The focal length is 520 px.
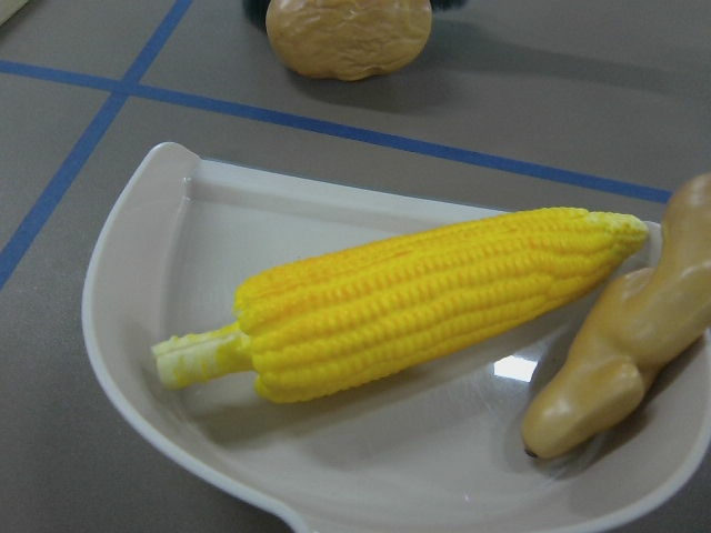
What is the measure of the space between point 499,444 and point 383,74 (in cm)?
22.5

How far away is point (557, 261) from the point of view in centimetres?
20.2

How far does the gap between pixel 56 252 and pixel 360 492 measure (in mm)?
171

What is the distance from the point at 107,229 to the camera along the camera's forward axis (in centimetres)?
20.4

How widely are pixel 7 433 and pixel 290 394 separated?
0.110 metres

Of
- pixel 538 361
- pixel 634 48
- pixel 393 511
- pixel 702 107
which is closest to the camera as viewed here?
pixel 393 511

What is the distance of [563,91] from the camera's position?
0.324 m

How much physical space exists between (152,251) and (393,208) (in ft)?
0.377

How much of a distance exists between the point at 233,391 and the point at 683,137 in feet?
0.972

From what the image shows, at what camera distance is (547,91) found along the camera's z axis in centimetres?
32.2

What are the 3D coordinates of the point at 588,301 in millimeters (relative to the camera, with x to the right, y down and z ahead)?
(108, 15, 240)

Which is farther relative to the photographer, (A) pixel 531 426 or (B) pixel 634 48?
(B) pixel 634 48

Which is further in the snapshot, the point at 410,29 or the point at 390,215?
the point at 410,29

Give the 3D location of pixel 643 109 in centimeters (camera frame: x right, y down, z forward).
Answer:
(17.9, -10.0, 32.1)

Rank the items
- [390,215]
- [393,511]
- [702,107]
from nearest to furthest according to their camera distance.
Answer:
[393,511] → [390,215] → [702,107]

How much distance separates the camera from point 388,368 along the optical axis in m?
0.185

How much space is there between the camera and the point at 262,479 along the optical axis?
7.43 inches

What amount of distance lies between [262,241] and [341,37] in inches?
5.02

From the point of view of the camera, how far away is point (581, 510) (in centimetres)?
18.2

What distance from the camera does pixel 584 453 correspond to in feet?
0.663

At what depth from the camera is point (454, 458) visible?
19.9cm

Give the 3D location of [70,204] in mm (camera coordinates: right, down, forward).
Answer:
(-138, -31, 249)
